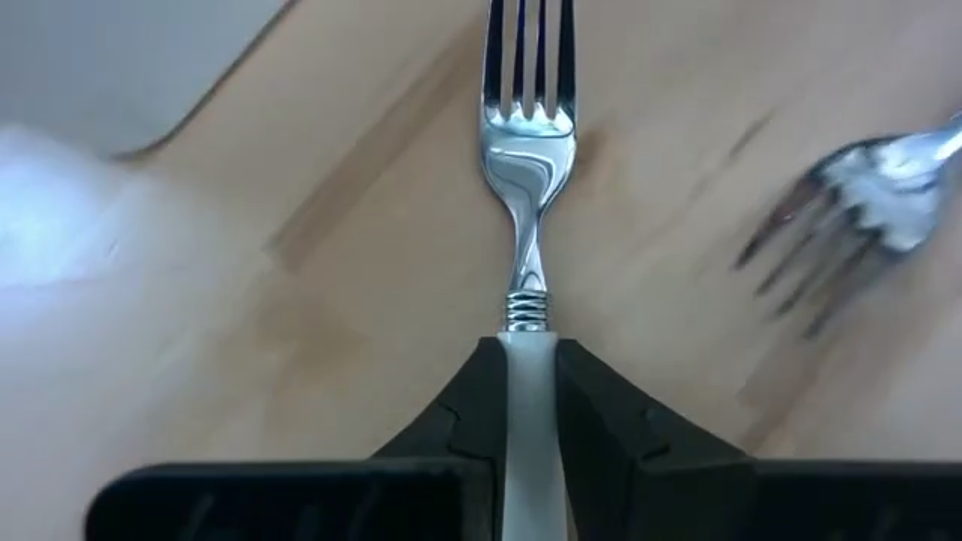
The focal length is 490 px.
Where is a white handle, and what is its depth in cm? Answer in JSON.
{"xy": [535, 511], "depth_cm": 9.9}
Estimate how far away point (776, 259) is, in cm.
10.8
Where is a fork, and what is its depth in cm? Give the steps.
Position in the image: (866, 197)
Opposite edges: (820, 161), (904, 258)
Apparent size = sqrt((904 - 820)^2 + (258 - 161)^2) = 128 px
Physical size: about 2.7 cm
Distance from the camera = focal length * physical size / apparent size = 490 * 2.7 / 128 = 10.3 cm
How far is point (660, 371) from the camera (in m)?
0.107
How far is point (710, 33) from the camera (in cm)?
12.0
